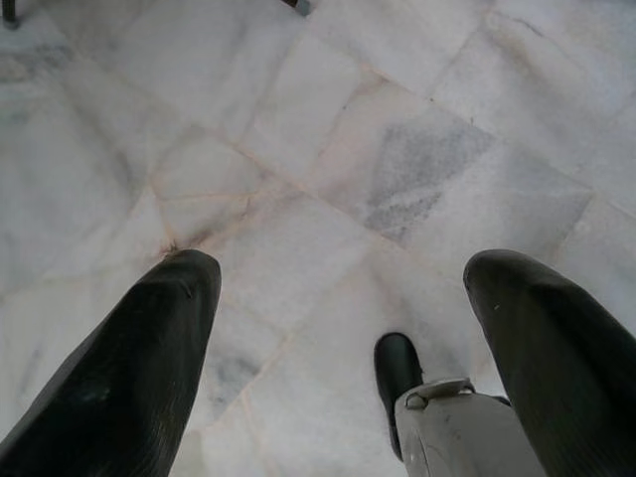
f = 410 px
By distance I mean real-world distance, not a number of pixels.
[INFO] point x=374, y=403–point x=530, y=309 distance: 621 millimetres.
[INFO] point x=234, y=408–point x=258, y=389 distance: 53 millimetres.
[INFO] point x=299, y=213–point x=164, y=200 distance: 254 millimetres.
